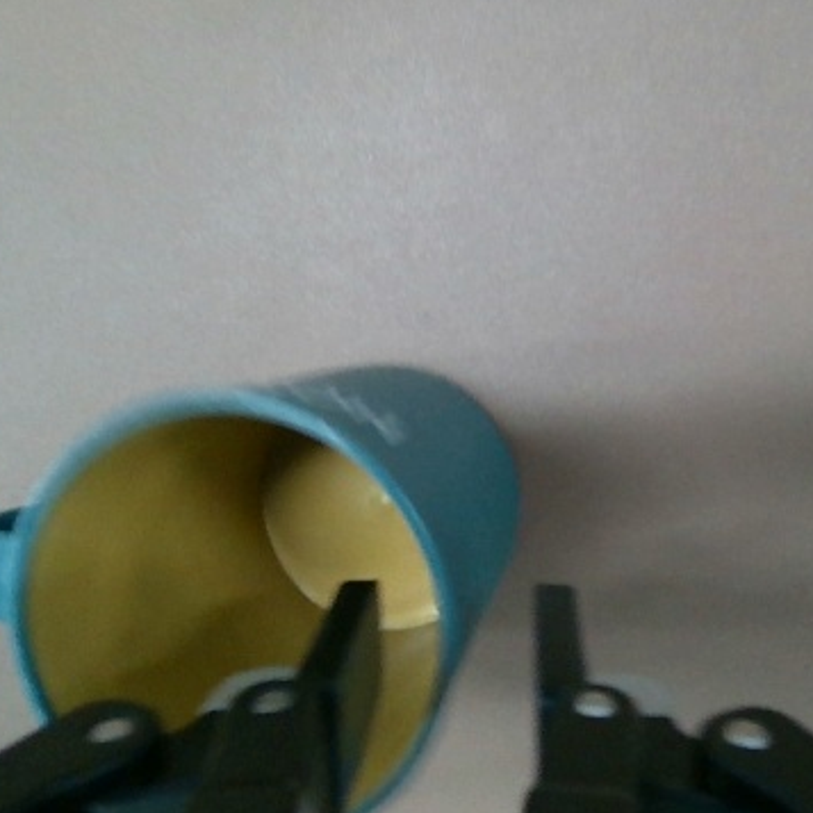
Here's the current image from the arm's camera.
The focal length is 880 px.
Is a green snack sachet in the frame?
No

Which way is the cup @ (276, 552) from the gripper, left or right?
Left

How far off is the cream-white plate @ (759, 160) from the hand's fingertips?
I can't answer that: there isn't a cream-white plate in the photo.

